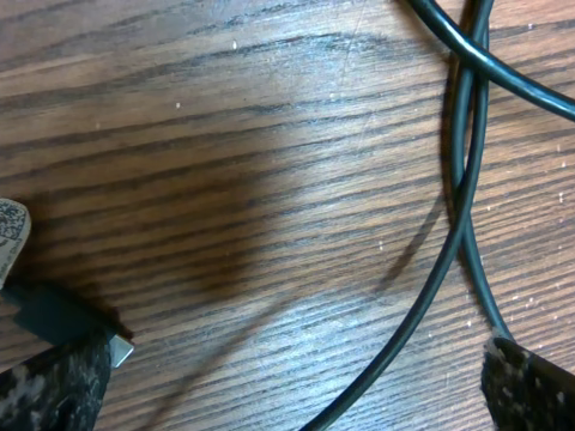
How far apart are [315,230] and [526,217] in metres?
0.065

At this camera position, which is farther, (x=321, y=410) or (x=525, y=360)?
(x=321, y=410)

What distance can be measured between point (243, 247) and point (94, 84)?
52 millimetres

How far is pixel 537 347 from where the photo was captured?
12.6 centimetres

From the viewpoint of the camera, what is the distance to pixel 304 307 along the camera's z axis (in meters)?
0.110

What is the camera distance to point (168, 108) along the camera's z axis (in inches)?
3.65

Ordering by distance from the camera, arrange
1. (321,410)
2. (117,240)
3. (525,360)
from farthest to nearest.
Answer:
(321,410) → (117,240) → (525,360)

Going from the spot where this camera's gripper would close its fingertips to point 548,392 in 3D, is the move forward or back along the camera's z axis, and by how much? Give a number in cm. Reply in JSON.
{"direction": "back", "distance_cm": 2.6}

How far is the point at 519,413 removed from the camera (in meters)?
0.079

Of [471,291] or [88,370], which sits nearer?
[88,370]

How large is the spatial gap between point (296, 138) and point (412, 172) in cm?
3.4

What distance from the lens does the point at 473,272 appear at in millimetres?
114

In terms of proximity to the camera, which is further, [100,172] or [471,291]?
[471,291]

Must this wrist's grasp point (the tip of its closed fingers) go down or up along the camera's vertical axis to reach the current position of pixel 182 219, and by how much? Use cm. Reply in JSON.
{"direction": "up", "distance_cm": 3.3}

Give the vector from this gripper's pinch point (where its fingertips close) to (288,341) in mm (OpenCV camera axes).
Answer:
(-2, 2, 16)

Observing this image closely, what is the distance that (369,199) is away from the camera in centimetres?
10.6

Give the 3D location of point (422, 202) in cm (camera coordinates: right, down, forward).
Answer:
(3.8, -0.4, 10.8)

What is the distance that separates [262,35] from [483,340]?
112 mm

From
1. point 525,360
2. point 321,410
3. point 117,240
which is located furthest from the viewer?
point 321,410

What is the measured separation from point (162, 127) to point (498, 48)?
0.295 feet

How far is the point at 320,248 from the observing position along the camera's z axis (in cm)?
10.7

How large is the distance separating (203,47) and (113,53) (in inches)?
0.79

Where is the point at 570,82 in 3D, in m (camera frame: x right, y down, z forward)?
(0.081, -0.038, 0.107)

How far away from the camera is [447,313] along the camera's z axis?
118 millimetres

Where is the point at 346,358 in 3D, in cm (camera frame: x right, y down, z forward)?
(1.8, 4.3, 11.6)

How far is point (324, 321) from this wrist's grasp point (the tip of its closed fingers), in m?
0.019

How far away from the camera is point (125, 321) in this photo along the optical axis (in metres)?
0.103
